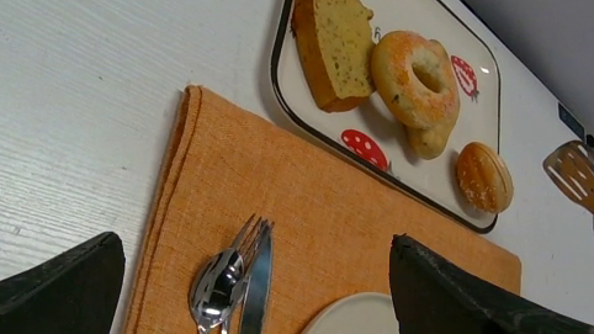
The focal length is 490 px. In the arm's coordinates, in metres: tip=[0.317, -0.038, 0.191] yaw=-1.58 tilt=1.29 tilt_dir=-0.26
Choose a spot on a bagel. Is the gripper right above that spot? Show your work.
Bagel: at (413, 78)
Going straight down, the gripper lands at: (72, 289)
Offset right in the image ≈ 0.252 m
Offset up in the image ≈ 0.200 m
Image right, in the arm's axes = (cos(yaw), sin(yaw)) = (cos(-1.58), sin(-1.58)) = (-0.009, -1.000)
Image up, in the arm's axes = (-sin(yaw), cos(yaw)) = (1.000, -0.009)
Move = offset right · image right + offset up · image up = 0.252 · (-0.009, -1.000) + 0.200 · (1.000, -0.009) = (0.198, -0.254) m
New position = tip + move = (0.317, -0.038) + (0.198, -0.254) = (0.515, -0.292) m
Distance to move = √(0.198² + (-0.254)²) = 0.322 m
Lined up (within 0.02 m)? 0.322 ≥ 0.02, so no
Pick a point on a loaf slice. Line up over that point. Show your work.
Loaf slice: at (332, 26)
Going straight down, the gripper lands at: (72, 289)
Offset right in the image ≈ 0.181 m
Offset up in the image ≈ 0.240 m
Image right, in the arm's axes = (cos(yaw), sin(yaw)) = (cos(-1.58), sin(-1.58)) = (-0.009, -1.000)
Image up, in the arm's axes = (-sin(yaw), cos(yaw)) = (1.000, -0.009)
Move = offset right · image right + offset up · image up = 0.181 · (-0.009, -1.000) + 0.240 · (1.000, -0.009) = (0.238, -0.183) m
New position = tip + move = (0.317, -0.038) + (0.238, -0.183) = (0.555, -0.221) m
Distance to move = √(0.238² + (-0.183)²) = 0.300 m
Lined up before the move (within 0.02 m)? 0.300 ≥ 0.02, so no
